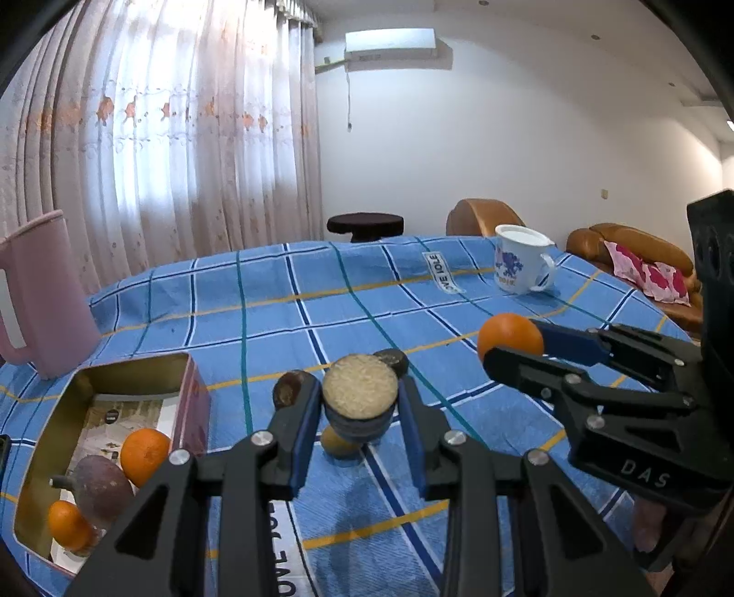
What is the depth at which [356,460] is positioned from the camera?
0.172 m

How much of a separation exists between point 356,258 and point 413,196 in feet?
7.305

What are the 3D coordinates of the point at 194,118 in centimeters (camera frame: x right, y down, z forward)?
(-81.2, -96.6, 95.2)

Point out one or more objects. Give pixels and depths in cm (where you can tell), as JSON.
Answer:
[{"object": "open tin", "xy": [54, 441]}, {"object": "halved fruit", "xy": [360, 390], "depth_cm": 11.7}]

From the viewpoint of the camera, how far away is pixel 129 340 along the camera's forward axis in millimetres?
297

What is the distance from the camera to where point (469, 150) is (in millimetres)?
2060

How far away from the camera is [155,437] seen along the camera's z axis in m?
0.137

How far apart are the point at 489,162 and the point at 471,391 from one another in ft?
8.421

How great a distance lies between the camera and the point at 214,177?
114.7 cm

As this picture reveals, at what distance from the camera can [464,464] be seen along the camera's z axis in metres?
0.066

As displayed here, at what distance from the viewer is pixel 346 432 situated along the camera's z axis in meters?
0.115

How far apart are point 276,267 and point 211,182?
1.125 meters

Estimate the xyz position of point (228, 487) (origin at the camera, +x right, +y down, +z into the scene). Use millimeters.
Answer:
(-33, 44, 55)

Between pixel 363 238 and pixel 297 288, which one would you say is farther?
pixel 363 238

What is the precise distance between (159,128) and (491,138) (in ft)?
8.142

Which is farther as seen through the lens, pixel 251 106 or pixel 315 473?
pixel 251 106

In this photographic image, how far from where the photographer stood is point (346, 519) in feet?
0.435

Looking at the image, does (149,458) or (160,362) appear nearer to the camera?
(149,458)
